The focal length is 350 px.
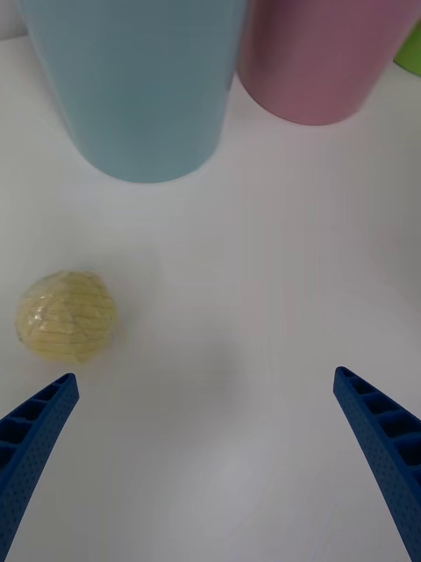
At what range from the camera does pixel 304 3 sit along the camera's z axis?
25.8cm

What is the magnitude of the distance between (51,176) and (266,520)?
33.7 centimetres

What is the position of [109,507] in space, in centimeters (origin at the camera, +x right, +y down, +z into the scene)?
(-6.9, 15.5, 23.5)

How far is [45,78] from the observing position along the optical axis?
14.17 inches

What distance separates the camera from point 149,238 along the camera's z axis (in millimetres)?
306

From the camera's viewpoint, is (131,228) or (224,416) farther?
(131,228)

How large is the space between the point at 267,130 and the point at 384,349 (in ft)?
0.79

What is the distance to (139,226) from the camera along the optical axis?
12.22 inches

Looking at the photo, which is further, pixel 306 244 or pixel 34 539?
pixel 306 244

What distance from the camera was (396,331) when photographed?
29.1 centimetres

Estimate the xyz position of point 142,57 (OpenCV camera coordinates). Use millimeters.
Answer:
(-39, -132, 201)

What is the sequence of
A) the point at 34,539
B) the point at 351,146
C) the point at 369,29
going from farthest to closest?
the point at 351,146
the point at 369,29
the point at 34,539

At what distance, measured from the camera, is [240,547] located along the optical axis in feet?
0.76

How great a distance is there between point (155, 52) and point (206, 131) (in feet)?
0.32

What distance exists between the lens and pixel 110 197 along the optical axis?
0.32 metres

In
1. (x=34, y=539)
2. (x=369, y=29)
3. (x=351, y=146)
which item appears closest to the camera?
(x=34, y=539)

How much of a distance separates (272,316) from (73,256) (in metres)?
0.18

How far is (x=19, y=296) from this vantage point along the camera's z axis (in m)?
0.28

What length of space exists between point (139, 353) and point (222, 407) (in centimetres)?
7.6

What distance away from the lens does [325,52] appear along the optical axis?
284 mm

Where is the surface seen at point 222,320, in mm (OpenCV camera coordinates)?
(11, 31, 283)

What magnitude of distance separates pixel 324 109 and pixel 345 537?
0.36 m

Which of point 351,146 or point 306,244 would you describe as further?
point 351,146
